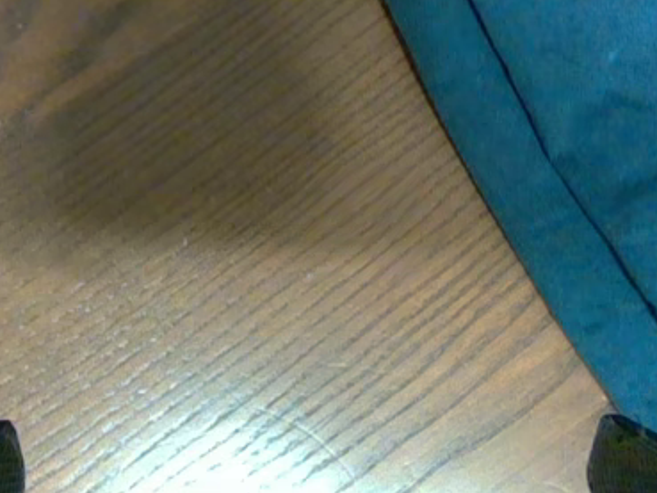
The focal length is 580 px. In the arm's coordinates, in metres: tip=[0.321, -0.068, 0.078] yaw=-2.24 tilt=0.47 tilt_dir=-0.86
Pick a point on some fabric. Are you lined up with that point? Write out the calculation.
Fabric: at (648, 64)
Where the gripper would land: (274, 375)
Offset right in the picture ≈ 0.117 m
Offset up in the picture ≈ 0.099 m
Picture right, in the arm's axes = (cos(yaw), sin(yaw)) = (cos(-2.24), sin(-2.24)) = (-0.620, -0.784)
Picture up, in the arm's axes = (-sin(yaw), cos(yaw)) = (0.784, -0.620)
Move = offset right × picture right + offset up × picture up = 0.117 × (-0.620, -0.784) + 0.099 × (0.784, -0.620) = (0.005, -0.153) m
Goal = tip + move = (0.321, -0.068) + (0.005, -0.153) = (0.326, -0.221) m
Length of the move = √(0.005² + (-0.153)²) = 0.153 m
Lined up (within 0.02 m)? 0.153 ≥ 0.02, so no
